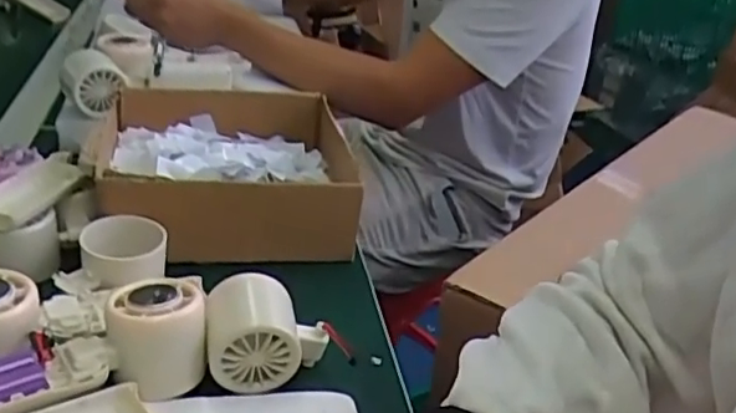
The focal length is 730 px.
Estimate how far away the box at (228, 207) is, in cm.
64.1
